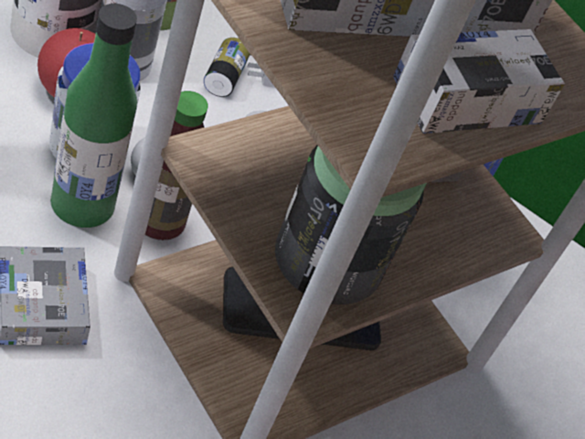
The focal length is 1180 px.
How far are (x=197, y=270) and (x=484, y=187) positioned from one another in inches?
10.69

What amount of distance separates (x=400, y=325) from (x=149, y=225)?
9.82 inches

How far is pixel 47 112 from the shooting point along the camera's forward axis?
1.16m

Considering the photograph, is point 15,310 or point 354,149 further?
point 15,310

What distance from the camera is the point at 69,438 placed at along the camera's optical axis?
94.6 centimetres

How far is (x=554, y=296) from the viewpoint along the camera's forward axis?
117.7 centimetres

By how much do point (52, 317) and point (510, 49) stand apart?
1.456 feet

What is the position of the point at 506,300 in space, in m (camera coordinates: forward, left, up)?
(1.018, -0.184, -0.070)

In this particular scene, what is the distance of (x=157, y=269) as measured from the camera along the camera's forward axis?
1065 mm

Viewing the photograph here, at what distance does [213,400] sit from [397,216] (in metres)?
0.28

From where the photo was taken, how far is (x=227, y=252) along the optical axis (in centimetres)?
88.1

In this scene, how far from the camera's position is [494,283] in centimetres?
116.7

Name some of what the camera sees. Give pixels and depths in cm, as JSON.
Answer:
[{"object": "battery", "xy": [226, 68], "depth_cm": 121.7}]

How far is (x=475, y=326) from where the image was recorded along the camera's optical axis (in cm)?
112.6

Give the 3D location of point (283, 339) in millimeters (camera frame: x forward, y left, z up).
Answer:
(844, 6, -86)

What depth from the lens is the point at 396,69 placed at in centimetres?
79.3

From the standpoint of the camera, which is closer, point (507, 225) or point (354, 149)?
point (354, 149)

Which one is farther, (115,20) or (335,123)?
(115,20)
